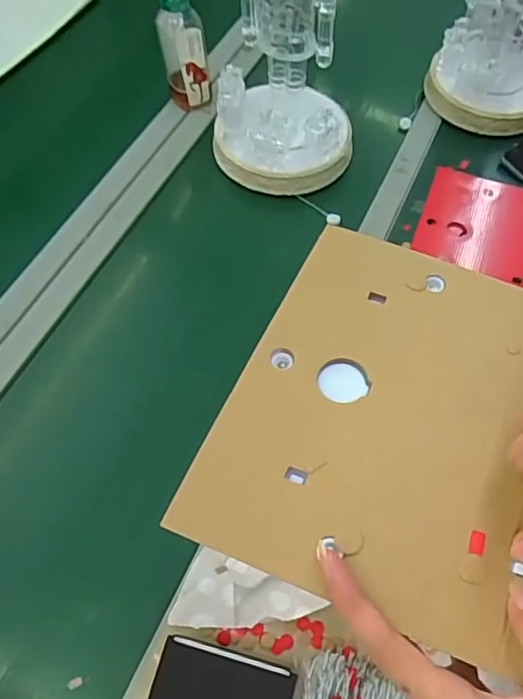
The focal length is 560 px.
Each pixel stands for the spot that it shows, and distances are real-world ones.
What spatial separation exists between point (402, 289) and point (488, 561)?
0.17 m

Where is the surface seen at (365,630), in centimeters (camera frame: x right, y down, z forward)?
(4.5, 12.2, 23.6)

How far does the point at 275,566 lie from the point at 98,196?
0.73 meters

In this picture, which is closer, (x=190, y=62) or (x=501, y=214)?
(x=501, y=214)

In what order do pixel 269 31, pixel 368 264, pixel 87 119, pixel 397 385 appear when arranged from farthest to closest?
pixel 87 119 > pixel 269 31 > pixel 368 264 > pixel 397 385

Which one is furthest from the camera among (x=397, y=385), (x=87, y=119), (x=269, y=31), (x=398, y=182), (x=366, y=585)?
(x=87, y=119)

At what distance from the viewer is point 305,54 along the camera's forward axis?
2.601ft

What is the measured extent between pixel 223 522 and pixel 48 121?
1.14 m

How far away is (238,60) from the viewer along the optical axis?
983 millimetres

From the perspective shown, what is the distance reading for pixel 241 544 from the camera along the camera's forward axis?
0.27m

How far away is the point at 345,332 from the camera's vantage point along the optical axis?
0.33 m

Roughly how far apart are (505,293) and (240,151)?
1.991 ft

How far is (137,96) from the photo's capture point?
130.4 cm

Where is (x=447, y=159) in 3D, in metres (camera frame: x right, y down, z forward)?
(0.298, -0.301, 0.885)

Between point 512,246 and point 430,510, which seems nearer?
point 430,510

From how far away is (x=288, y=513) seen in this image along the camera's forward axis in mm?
276

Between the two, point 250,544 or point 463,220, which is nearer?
point 250,544

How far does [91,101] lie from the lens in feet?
4.08

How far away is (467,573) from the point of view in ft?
0.83

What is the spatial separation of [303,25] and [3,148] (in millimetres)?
645

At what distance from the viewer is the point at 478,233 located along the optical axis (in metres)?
0.81

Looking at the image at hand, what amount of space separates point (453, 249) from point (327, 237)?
48.6 centimetres

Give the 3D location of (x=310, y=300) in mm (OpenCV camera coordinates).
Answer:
(31, -30, 348)
